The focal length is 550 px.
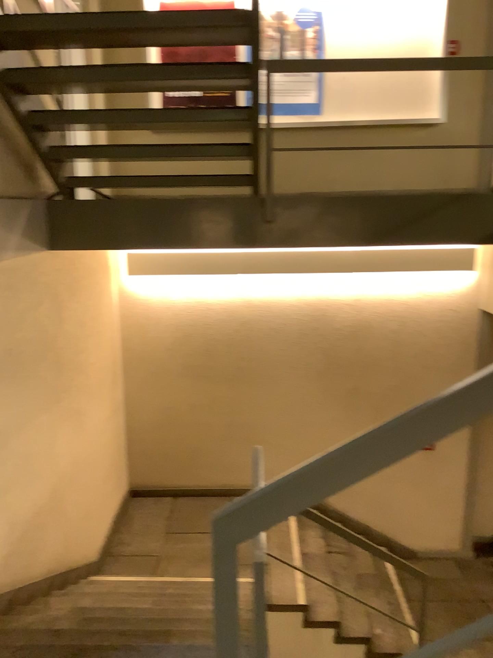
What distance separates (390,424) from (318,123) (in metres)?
3.01

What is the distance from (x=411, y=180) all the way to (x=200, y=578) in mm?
3205

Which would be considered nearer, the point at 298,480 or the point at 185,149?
the point at 298,480

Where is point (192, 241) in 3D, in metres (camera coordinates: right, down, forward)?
(-0.38, -0.58, 3.96)

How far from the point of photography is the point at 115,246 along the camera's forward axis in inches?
153

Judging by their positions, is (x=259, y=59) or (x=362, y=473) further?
(x=259, y=59)

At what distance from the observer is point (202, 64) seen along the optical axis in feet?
9.49

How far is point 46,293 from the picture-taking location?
392 centimetres

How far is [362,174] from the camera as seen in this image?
3807 mm

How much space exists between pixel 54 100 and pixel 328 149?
179cm

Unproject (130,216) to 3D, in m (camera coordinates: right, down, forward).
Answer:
(-0.83, -0.76, 3.94)

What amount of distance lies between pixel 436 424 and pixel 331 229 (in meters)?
2.97

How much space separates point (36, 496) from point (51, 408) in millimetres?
622

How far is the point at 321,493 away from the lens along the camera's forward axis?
3.68ft

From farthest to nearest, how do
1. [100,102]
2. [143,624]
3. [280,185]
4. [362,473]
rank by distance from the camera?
[280,185] → [100,102] → [143,624] → [362,473]

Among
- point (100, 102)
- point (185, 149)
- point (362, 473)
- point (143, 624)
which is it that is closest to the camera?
point (362, 473)

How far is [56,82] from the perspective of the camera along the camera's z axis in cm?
294

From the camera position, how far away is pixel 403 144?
12.2ft

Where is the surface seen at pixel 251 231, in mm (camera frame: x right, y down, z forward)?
(45, -657, 3967)

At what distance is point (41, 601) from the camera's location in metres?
3.43

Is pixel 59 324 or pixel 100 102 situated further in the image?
pixel 59 324

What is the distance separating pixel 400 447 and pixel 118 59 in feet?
8.50

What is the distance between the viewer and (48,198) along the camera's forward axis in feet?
13.0
